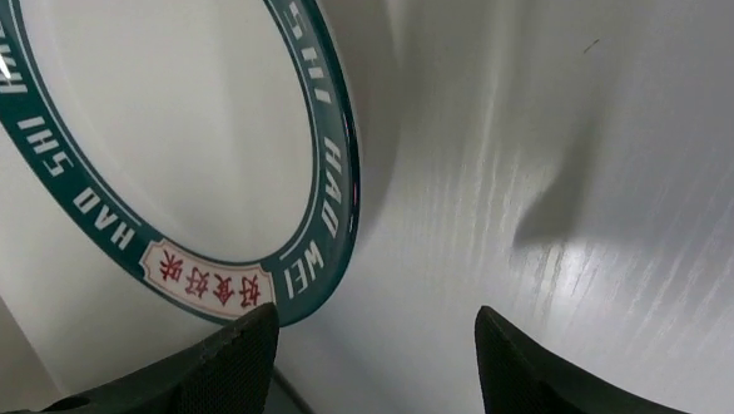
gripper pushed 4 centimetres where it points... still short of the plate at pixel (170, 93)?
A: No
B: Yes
B
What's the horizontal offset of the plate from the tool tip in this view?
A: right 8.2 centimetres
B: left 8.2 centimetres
B
